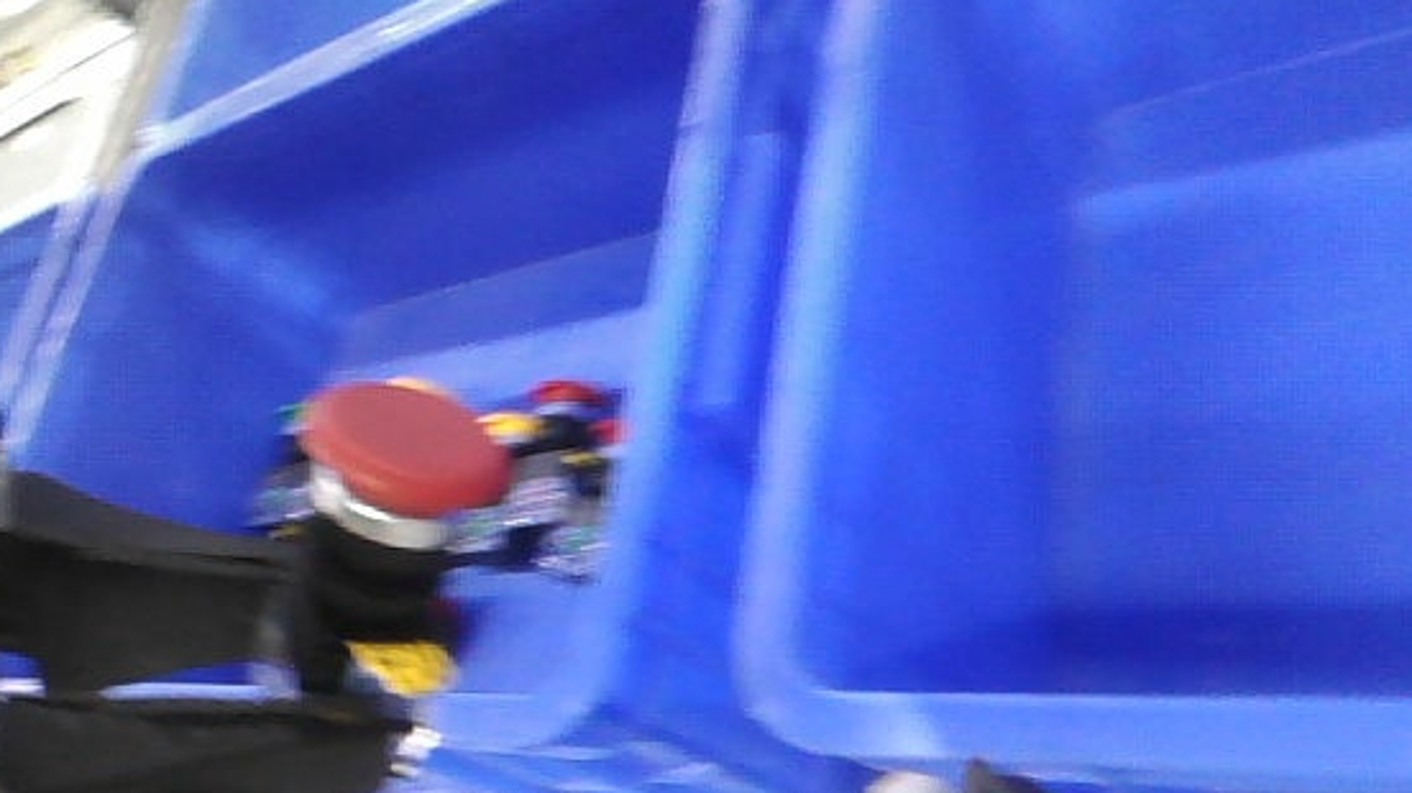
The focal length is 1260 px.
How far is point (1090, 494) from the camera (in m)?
0.445
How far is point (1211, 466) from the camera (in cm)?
42.5
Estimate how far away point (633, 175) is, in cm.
61.5
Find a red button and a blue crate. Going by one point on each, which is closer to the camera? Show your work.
Red button: pixel (407, 448), depth ≈ 22.8 cm
Blue crate: pixel (1096, 507), depth ≈ 44.2 cm
Depths: 22.8 < 44.2
Closer: red button
